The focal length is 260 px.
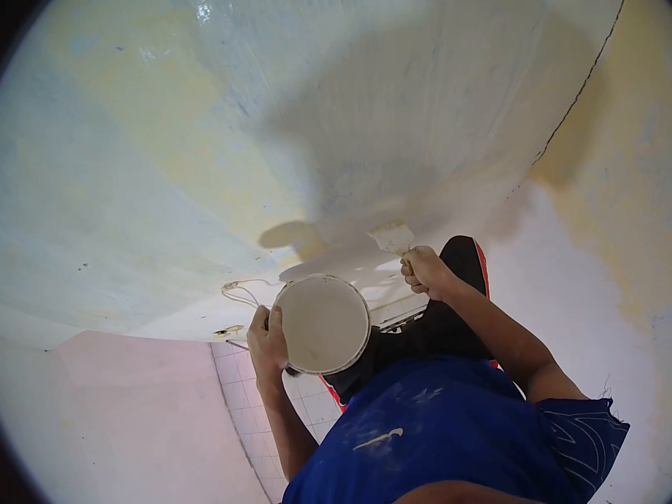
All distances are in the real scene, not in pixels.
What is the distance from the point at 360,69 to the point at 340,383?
575mm

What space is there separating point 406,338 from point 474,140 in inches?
18.38

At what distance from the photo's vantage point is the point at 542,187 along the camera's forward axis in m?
0.55

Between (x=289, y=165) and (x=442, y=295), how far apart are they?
0.31 meters

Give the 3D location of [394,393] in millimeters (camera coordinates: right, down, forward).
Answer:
(84, 211, 337)

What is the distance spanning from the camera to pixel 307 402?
2340 mm

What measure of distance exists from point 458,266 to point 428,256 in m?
0.31

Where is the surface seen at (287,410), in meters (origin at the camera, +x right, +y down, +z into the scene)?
(-0.088, 0.270, 0.378)

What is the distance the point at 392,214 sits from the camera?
1.910ft

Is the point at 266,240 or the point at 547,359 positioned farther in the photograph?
the point at 266,240

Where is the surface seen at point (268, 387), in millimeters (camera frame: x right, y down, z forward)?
(-115, 220, 371)

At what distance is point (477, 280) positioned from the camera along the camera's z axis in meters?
0.60

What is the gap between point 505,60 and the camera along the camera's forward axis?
23.0cm

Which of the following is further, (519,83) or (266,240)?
(266,240)

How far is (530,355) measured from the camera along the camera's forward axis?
291 mm

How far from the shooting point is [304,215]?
48.2 centimetres

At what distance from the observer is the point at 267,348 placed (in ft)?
1.27

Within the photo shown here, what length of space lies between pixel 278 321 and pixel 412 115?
38.9cm

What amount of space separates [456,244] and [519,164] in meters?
0.30

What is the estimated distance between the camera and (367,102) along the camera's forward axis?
0.910ft
